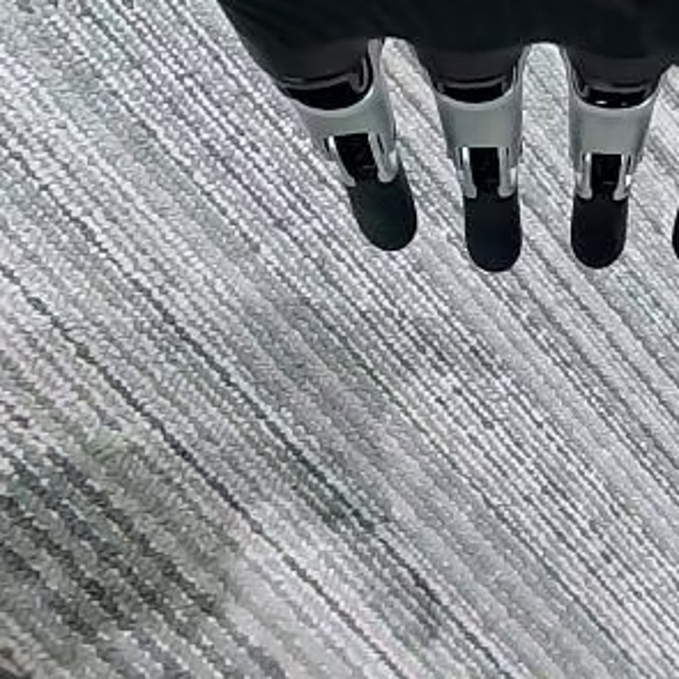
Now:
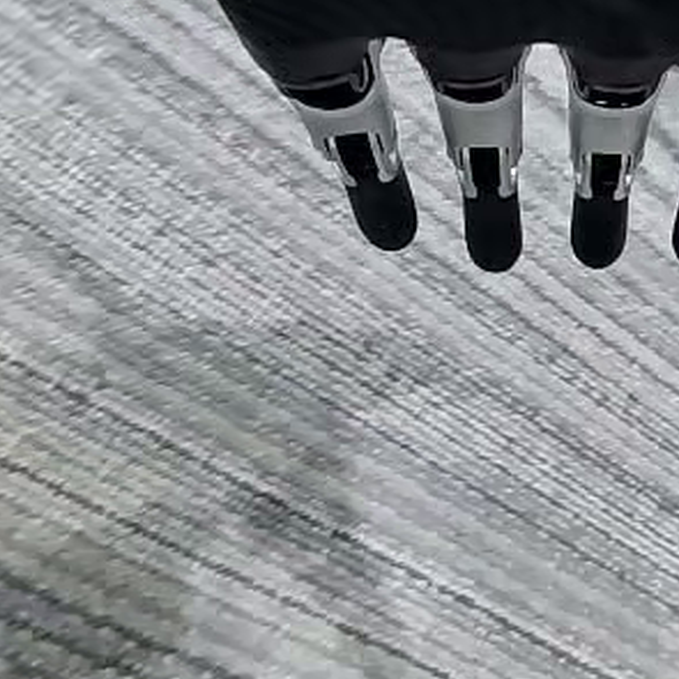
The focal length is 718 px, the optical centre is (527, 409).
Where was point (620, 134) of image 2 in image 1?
on the gripper
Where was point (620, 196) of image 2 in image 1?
on the gripper
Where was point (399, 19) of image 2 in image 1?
on the gripper
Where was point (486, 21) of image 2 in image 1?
on the gripper
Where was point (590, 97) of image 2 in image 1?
on the gripper
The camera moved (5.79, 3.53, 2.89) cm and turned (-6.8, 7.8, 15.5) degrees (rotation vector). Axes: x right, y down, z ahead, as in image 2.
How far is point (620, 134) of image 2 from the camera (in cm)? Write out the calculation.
Same point in image 1: it moves with the camera, so can't triangulate
Depth by eye ≈ 15.4 cm
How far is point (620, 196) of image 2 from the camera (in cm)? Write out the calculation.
Same point in image 1: it moves with the camera, so can't triangulate
Depth by eye ≈ 17.6 cm
